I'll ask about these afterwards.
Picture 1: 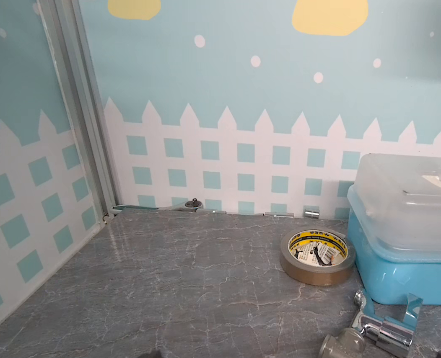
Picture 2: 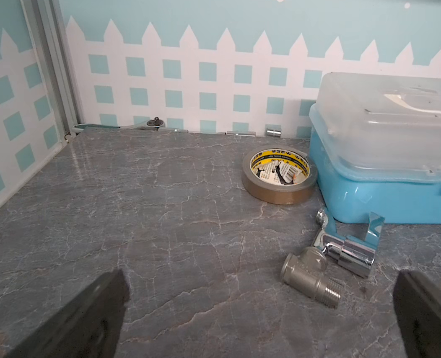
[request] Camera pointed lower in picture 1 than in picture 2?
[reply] no
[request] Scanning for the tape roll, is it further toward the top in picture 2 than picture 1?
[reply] yes
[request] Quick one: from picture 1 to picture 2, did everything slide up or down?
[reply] up
